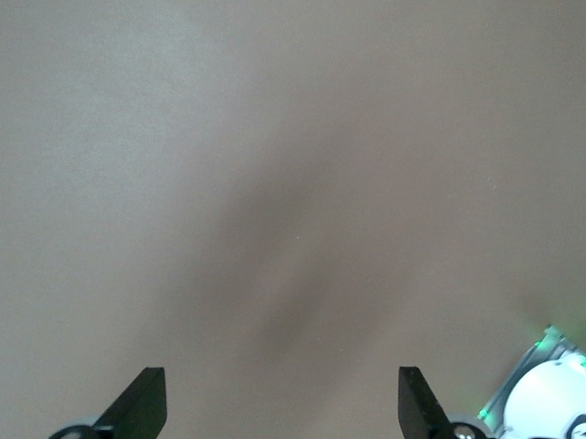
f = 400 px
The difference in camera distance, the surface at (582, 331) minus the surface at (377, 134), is 142mm.
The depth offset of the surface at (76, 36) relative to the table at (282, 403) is -121mm.
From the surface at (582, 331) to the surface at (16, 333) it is 746mm.
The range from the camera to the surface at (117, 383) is 423mm.
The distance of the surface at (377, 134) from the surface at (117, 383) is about 393mm.
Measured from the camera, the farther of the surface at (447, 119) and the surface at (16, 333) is the surface at (447, 119).
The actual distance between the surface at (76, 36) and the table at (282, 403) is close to 445mm.
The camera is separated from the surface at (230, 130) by 405mm.
